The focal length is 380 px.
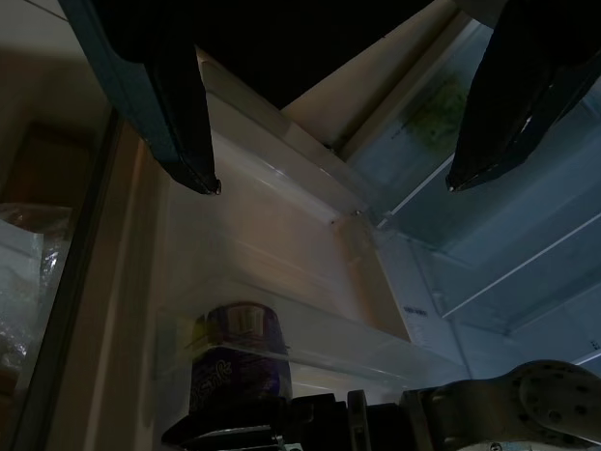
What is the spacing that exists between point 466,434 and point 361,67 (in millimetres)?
777

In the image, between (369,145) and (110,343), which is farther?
(369,145)

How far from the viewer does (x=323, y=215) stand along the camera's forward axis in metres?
0.710

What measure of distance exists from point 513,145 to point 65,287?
30.3cm

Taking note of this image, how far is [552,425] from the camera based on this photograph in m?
0.211

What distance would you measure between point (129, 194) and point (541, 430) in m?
0.363

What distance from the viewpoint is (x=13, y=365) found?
24.39 inches

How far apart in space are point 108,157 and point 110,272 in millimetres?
141

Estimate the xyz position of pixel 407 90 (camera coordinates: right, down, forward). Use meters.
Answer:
(0.236, -0.297, 0.848)

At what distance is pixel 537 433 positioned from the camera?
0.700 feet

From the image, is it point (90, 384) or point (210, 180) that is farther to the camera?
point (90, 384)

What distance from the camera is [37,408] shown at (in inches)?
8.88

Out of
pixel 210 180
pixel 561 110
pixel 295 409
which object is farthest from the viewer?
pixel 295 409

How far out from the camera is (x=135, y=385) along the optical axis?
24.8 centimetres

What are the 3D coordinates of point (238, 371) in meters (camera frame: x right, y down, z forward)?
(-0.040, 0.094, 0.246)

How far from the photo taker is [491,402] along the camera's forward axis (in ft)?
0.748

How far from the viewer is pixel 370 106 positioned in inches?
35.91
